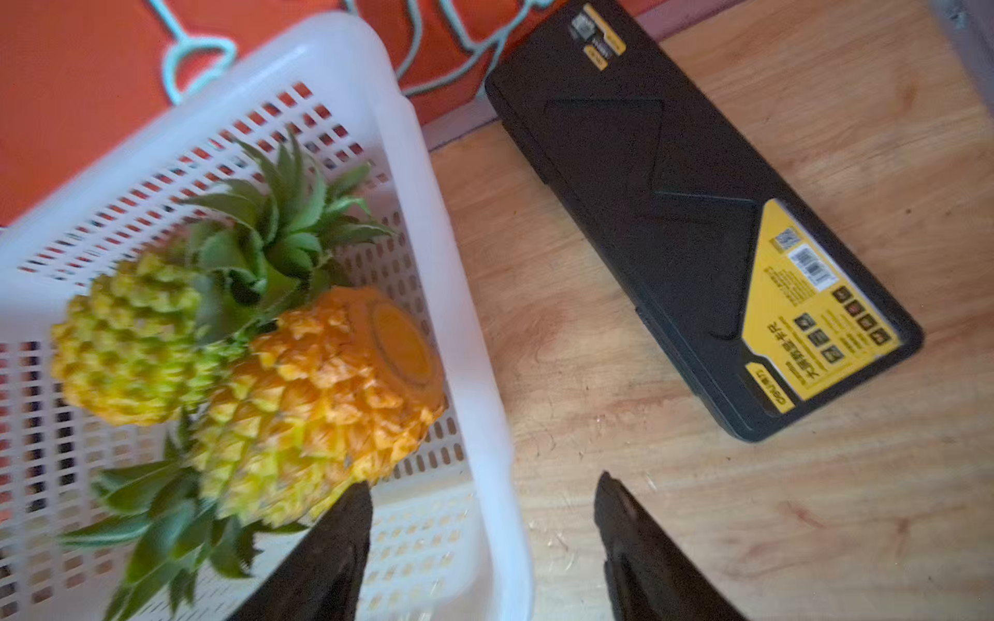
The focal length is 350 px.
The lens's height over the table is twenty-two centimetres.
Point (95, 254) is eight centimetres above the table.
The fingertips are thirteen centimetres off the table.
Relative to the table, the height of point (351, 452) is nine centimetres.
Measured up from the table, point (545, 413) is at zero centimetres.
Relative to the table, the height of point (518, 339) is zero centimetres.
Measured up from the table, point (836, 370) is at three centimetres.
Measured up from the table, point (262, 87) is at ten centimetres.
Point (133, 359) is nine centimetres above the table.
